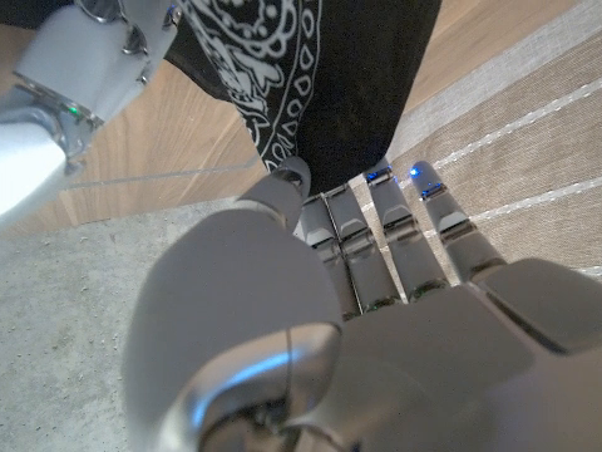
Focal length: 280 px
In terms of depth, which comes first from the camera: the surface at (177, 195) or the surface at (161, 170)?
(A) the surface at (161, 170)
(B) the surface at (177, 195)
Answer: (A) the surface at (161, 170)
Is the surface at (533, 132) more in the foreground than the surface at (162, 225)?
(A) Yes
(B) No
Answer: (A) Yes
Quick one: the surface at (93, 201) or the surface at (114, 128), which is farther out from the camera?
(A) the surface at (93, 201)
(B) the surface at (114, 128)
Answer: (A) the surface at (93, 201)
What distance is the surface at (123, 190) from the camera at?
(A) 48.6 centimeters
(B) 90.8 centimeters
Answer: (A) 48.6 centimeters
